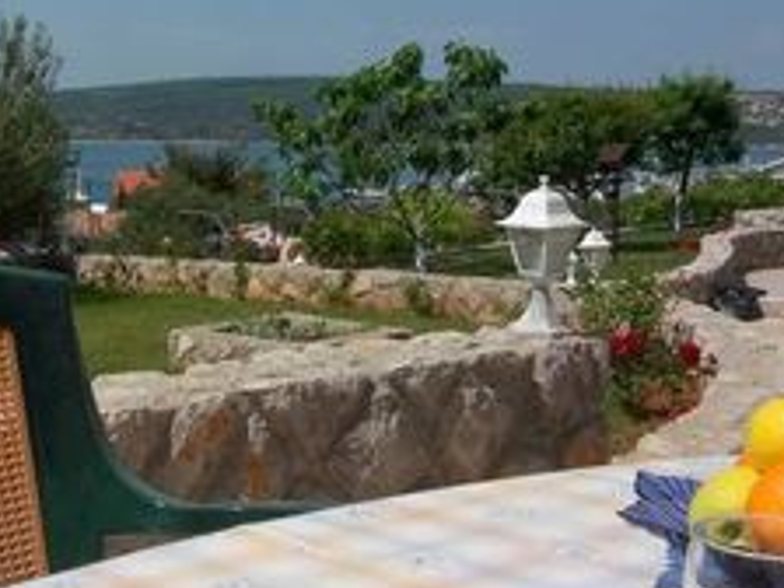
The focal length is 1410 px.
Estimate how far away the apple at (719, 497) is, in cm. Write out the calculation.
Edges: (689, 522), (759, 470)
Physical size: about 8.1 cm
Apparent size = sqrt((759 - 689)^2 + (522 - 470)^2) = 87 px
Depth = focal length * physical size / apparent size = 1410 * 8.1 / 87 = 131.3 cm
